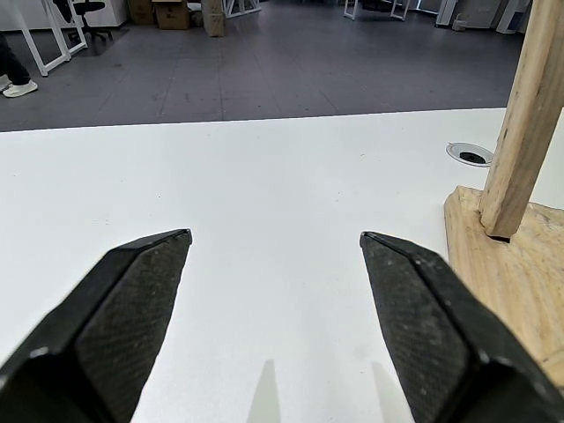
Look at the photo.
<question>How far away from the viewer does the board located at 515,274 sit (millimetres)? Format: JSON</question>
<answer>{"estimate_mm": 182}</answer>
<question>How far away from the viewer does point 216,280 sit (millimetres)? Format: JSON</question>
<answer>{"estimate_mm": 202}</answer>
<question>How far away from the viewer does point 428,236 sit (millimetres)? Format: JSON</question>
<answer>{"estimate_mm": 242}</answer>
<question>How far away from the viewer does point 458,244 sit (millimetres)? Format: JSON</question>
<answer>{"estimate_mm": 207}</answer>
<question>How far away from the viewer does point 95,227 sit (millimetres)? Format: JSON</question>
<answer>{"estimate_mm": 237}</answer>
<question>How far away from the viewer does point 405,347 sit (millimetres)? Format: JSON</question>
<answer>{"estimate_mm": 69}</answer>
